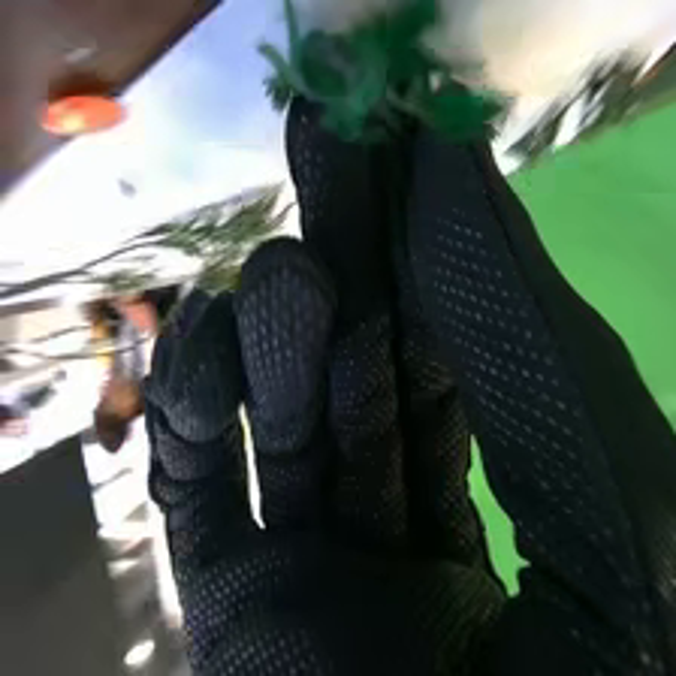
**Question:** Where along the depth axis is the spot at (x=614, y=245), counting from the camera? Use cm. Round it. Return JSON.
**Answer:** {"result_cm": 107}

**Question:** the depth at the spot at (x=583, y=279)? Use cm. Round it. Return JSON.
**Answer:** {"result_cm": 111}

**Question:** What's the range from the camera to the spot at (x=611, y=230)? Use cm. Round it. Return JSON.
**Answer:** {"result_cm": 107}

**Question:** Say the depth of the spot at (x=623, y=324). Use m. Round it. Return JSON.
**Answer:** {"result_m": 1.08}

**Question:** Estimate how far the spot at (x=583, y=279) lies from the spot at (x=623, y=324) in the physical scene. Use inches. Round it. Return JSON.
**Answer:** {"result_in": 5}

